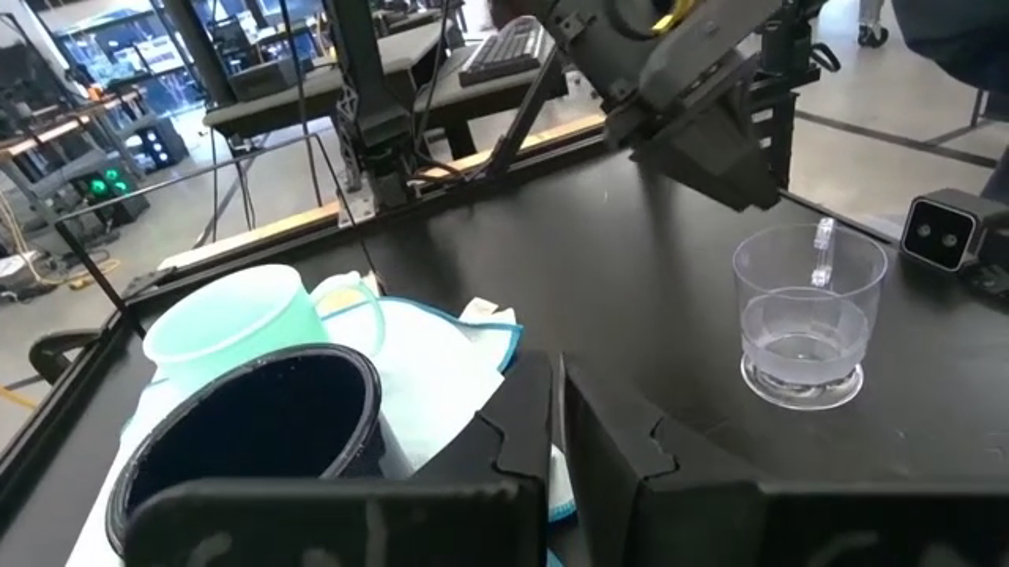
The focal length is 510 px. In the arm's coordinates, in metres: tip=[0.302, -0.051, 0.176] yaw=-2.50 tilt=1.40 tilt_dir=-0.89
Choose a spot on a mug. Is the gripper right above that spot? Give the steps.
Mug: pixel (281, 422)
Where the gripper would land: below the picture
Gap right in the picture: about -0.139 m
Gap up in the picture: about 0.090 m
Picture right, in the arm's axes = (cos(yaw), sin(yaw)) = (cos(-2.50), sin(-2.50)) = (-0.801, -0.598)
Picture up, in the arm's axes = (-sin(yaw), cos(yaw)) = (0.598, -0.801)
Move = gap right * picture right + gap up * picture up = -0.139 * (-0.801, -0.598) + 0.090 * (0.598, -0.801) = (0.165, 0.011) m
Goal = tip + move = (0.302, -0.051) + (0.165, 0.011) = (0.467, -0.040) m
Distance to move = sqrt(0.165^2 + 0.011^2) = 0.165 m
Lined up (within 0.02 m)? 0.165 >= 0.02, so no
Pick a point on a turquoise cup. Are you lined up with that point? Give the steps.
Turquoise cup: pixel (246, 317)
Where the gripper would land: below the picture
Gap right in the picture: about -0.166 m
Gap up in the picture: about 0.143 m
Picture right, in the arm's axes = (cos(yaw), sin(yaw)) = (cos(-2.50), sin(-2.50)) = (-0.801, -0.598)
Picture up, in the arm's axes = (-sin(yaw), cos(yaw)) = (0.598, -0.801)
Move = gap right * picture right + gap up * picture up = -0.166 * (-0.801, -0.598) + 0.143 * (0.598, -0.801) = (0.218, -0.015) m
Goal = tip + move = (0.302, -0.051) + (0.218, -0.015) = (0.520, -0.066) m
Distance to move = sqrt(0.218^2 + (-0.015)^2) = 0.219 m
Lined up (within 0.02 m)? 0.219 >= 0.02, so no
